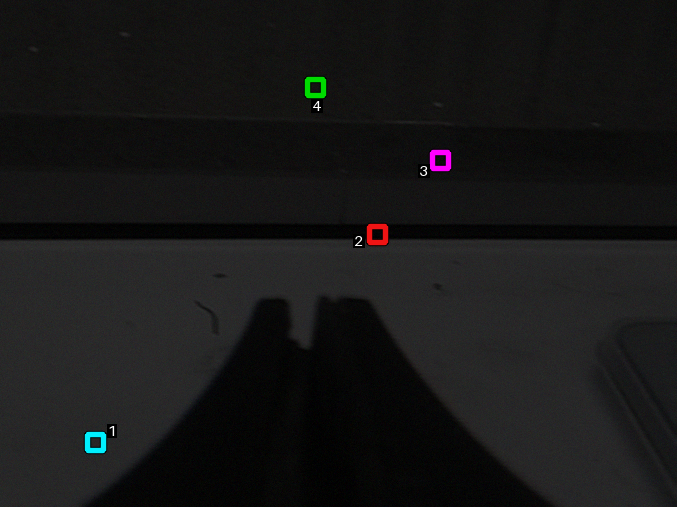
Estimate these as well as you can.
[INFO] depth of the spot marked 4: 62.8 cm
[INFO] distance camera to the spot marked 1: 46.2 cm
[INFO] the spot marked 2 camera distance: 64.6 cm
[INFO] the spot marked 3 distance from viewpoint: 60.9 cm
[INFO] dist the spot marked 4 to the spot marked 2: 11.5 cm
